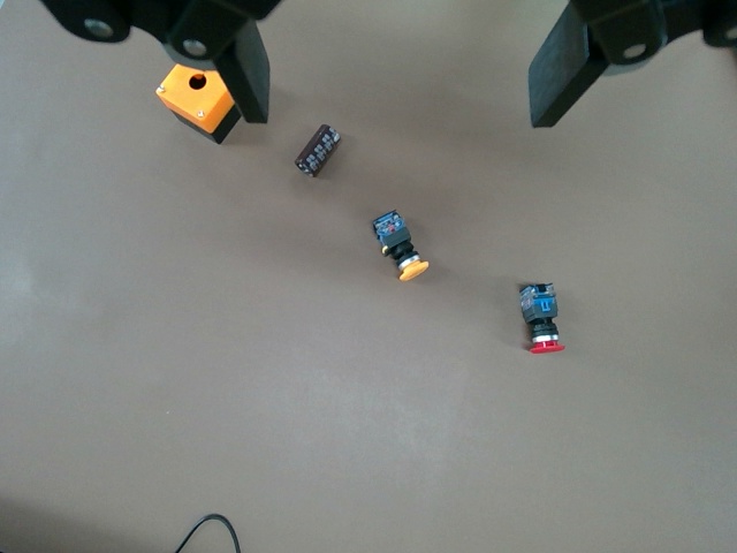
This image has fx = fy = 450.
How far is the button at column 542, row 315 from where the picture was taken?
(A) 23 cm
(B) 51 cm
(B)
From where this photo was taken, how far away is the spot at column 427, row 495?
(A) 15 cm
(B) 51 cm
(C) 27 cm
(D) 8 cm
(B)
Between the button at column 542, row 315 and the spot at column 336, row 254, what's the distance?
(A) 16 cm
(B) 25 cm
(B)
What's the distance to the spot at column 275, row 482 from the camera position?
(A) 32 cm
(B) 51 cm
(B)
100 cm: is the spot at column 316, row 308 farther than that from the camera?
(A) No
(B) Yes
(A)
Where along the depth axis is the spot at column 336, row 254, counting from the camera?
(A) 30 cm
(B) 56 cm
(B)
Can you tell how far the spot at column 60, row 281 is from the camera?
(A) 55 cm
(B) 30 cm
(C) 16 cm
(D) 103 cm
(A)
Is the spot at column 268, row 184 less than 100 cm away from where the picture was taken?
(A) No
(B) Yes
(B)
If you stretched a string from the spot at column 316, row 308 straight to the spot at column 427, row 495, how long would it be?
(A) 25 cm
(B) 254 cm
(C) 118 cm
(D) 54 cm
(A)
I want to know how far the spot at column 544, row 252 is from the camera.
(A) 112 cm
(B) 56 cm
(B)
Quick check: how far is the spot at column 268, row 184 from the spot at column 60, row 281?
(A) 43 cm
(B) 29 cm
(B)
